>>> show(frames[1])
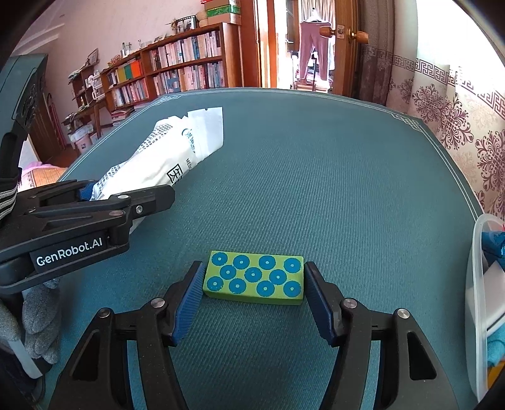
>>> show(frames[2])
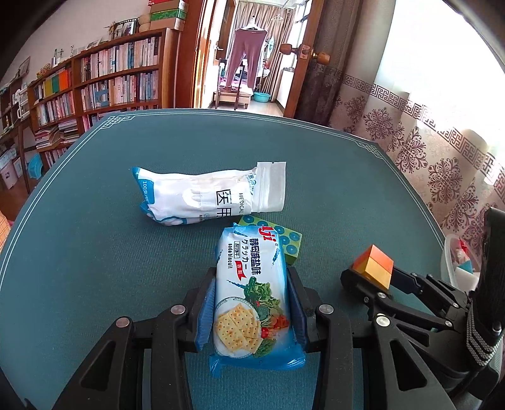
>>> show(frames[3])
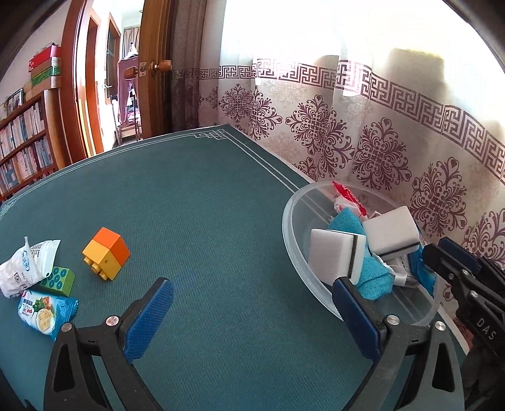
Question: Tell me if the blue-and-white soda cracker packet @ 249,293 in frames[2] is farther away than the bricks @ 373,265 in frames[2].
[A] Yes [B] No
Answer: B

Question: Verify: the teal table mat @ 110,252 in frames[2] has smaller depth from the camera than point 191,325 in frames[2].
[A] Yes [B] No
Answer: B

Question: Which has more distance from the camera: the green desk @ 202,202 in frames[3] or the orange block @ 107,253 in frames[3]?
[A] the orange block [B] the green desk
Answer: B

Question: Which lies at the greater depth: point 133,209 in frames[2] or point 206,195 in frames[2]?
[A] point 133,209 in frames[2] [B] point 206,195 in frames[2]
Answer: A

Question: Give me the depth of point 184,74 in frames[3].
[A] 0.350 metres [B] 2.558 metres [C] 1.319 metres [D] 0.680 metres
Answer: D

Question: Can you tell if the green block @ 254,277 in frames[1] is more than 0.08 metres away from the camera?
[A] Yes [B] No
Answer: A

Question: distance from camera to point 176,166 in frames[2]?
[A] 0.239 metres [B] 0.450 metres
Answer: A

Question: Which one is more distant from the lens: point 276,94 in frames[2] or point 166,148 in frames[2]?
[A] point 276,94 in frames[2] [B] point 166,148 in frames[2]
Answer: A

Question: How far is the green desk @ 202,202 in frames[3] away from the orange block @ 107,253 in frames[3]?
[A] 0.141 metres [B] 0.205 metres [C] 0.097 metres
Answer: A

